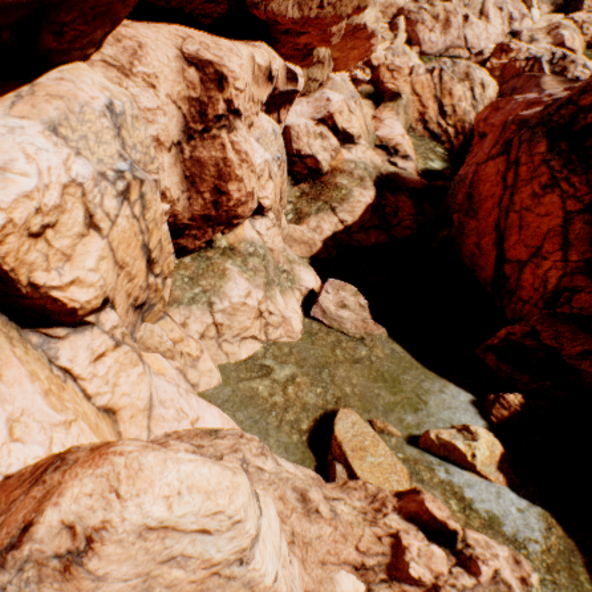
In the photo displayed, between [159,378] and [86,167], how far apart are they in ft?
18.6

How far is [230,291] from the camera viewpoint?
1656 centimetres

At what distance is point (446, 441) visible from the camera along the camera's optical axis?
45.9 ft

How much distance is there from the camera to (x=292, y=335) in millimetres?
18239

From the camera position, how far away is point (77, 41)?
948cm

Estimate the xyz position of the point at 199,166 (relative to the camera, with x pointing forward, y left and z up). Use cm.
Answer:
(1465, 349, 468)

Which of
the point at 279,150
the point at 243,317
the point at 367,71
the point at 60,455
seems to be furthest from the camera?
the point at 367,71

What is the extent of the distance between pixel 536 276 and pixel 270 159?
1267cm

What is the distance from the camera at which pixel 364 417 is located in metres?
15.2

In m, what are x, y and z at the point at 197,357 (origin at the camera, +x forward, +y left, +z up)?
(15.26, 3.60, -2.16)

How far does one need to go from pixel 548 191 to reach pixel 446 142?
23583 mm

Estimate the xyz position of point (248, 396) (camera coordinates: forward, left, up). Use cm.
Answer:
(1525, 172, -345)

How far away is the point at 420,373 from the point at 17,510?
47.8 feet

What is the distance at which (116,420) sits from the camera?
9.70m

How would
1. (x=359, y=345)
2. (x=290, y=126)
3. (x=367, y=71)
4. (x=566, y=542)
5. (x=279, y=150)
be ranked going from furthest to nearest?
(x=367, y=71)
(x=290, y=126)
(x=279, y=150)
(x=359, y=345)
(x=566, y=542)

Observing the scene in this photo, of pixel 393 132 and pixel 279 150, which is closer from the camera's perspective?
pixel 279 150

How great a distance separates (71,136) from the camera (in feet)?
28.4

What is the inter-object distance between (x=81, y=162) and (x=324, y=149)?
22120mm

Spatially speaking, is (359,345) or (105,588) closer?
(105,588)

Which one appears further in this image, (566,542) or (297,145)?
(297,145)

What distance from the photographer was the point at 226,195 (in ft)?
50.8

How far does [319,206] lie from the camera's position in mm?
26841

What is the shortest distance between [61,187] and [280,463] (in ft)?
26.6
